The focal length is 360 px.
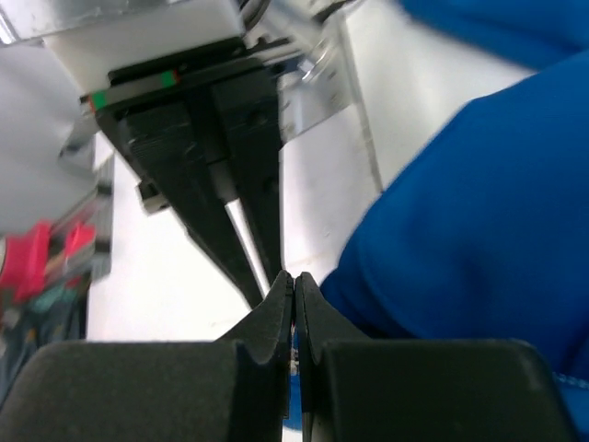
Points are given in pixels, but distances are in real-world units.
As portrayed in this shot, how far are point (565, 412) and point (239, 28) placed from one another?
0.130 metres

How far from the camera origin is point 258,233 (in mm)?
160

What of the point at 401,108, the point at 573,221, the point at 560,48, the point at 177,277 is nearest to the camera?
the point at 573,221

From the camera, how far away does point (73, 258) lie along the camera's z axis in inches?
26.28

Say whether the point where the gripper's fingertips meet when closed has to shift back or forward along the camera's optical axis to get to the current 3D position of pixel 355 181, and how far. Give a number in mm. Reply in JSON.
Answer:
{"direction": "forward", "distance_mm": 162}

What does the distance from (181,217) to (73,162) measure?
1.122 meters

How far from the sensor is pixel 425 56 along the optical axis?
0.288m

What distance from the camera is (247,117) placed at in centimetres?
12.9

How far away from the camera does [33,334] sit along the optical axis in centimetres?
85.7

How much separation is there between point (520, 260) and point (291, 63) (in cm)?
12.0

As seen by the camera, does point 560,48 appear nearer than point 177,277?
Yes

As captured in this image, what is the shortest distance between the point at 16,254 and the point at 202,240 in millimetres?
801

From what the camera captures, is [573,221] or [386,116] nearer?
[573,221]

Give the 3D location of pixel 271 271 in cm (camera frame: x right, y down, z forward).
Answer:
(-1.3, 2.2, 17.0)

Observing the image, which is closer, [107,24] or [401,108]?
[107,24]

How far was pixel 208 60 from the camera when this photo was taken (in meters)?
0.122

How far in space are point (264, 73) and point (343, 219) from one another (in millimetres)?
201

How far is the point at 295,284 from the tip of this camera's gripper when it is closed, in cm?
2.2

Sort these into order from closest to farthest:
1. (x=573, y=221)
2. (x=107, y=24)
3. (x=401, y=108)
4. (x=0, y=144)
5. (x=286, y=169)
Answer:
(x=107, y=24)
(x=573, y=221)
(x=401, y=108)
(x=286, y=169)
(x=0, y=144)

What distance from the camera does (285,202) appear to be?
361 millimetres

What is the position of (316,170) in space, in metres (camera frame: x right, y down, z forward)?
(0.016, -0.050, 0.342)

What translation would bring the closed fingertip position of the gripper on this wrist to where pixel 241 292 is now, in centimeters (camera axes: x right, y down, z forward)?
(-2.5, 0.9, 2.2)

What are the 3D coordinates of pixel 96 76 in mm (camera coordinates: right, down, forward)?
(-65, -47, 114)

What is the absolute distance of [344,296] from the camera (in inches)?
6.88

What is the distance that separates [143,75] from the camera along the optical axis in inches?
4.63

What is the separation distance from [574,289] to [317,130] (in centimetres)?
25.4

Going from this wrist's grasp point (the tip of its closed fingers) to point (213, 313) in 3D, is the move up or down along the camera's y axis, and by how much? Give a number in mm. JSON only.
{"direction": "down", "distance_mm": 78}
